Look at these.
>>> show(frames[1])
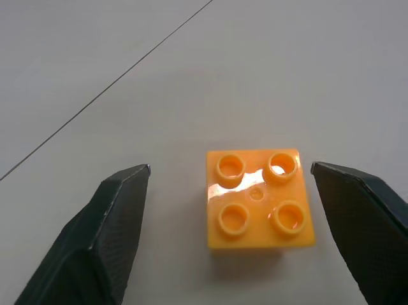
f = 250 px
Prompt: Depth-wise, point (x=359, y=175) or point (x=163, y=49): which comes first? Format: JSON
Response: {"answer": "point (x=359, y=175)"}

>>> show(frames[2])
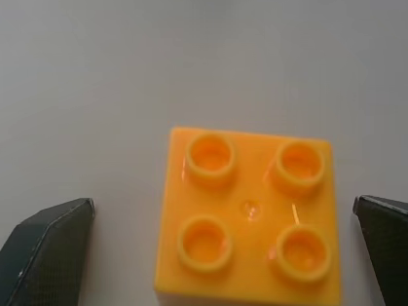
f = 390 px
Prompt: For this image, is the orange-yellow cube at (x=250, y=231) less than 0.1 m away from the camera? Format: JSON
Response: {"answer": true}

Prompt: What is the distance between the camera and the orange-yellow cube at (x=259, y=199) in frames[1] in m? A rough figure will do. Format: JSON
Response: {"answer_m": 0.09}

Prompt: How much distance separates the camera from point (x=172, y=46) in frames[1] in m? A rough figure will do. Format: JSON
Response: {"answer_m": 0.17}

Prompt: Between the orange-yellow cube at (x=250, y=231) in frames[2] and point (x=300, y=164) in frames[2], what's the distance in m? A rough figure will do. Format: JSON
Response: {"answer_m": 0.02}

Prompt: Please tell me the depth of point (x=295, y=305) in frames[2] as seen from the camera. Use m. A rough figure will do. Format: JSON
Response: {"answer_m": 0.07}

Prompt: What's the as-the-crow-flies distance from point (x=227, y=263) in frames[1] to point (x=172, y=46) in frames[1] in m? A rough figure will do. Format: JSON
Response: {"answer_m": 0.14}

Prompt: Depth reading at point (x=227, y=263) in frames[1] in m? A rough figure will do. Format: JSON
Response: {"answer_m": 0.10}

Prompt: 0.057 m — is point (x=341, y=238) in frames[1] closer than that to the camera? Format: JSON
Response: {"answer": false}

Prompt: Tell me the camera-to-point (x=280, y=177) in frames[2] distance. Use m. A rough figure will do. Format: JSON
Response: {"answer_m": 0.08}

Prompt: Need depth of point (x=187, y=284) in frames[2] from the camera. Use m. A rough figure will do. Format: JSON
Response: {"answer_m": 0.07}

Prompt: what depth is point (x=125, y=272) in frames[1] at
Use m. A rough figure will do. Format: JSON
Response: {"answer_m": 0.07}

